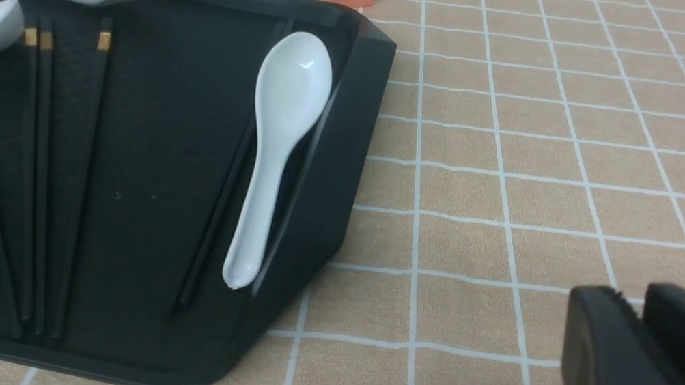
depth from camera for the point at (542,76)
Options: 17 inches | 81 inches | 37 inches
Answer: 17 inches
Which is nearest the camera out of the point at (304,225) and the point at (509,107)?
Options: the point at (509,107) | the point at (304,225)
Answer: the point at (304,225)
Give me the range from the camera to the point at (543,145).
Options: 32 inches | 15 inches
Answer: 15 inches
